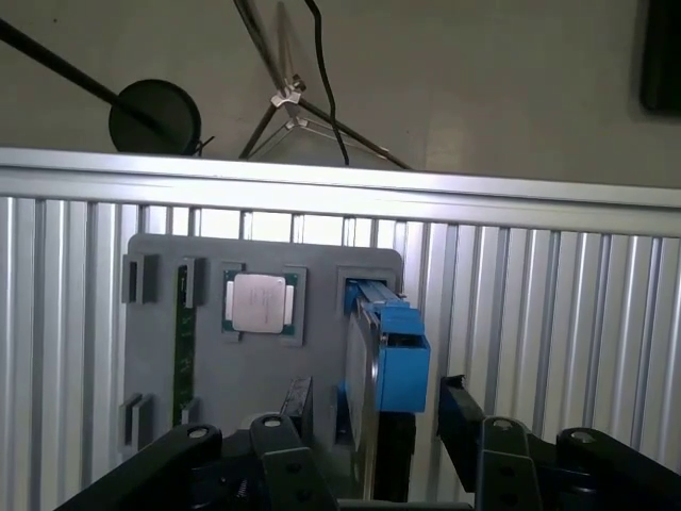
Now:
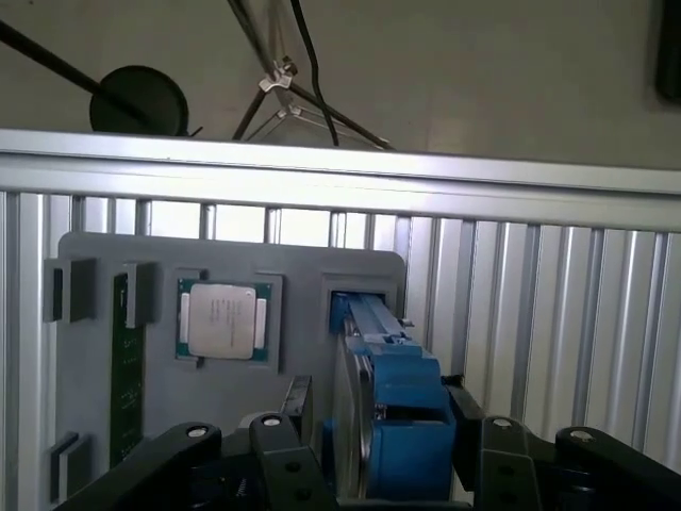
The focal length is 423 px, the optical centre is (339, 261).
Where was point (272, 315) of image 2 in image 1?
[298, 299]
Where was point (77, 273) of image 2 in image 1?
[147, 265]
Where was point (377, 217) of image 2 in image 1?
[380, 222]
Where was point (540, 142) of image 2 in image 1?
[531, 150]
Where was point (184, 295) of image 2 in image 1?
[229, 283]
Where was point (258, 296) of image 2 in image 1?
[287, 283]
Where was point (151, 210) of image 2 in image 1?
[201, 216]
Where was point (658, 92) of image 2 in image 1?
[641, 104]
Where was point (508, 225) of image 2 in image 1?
[484, 228]
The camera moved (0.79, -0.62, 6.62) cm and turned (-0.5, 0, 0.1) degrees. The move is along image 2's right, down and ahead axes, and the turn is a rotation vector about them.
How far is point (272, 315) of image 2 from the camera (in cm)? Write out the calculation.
Match in image 1: (298, 299)
Lens distortion: small
Corrected for the turn = (298, 299) rotated by (0.5, 0, -0.1) degrees = (298, 295)
Disparity in x = 298 - 272 = 26 px
Pixels from centre = 298 - 339 = -41 px
Depth = (focal length * move right - pixels from centre * move ahead) / disparity = (423 * 0.79 - (-41) * 6.62) / 26 = (334.17 - (-271.42)) / 26 = 605.59 / 26 = 23.3 cm
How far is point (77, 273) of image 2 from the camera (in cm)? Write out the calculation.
Match in image 1: (147, 265)
Lens distortion: small
Corrected for the turn = (147, 265) rotated by (0.5, 0, -0.1) degrees = (147, 262)
Disparity in x = 147 - 77 = 70 px
Pixels from centre = 147 - 339 = -192 px
Depth = (focal length * move right - pixels from centre * move ahead) / disparity = (423 * 0.79 - (-192) * 6.62) / 70 = (334.17 - (-1271.04)) / 70 = 1605.21 / 70 = 22.9 cm
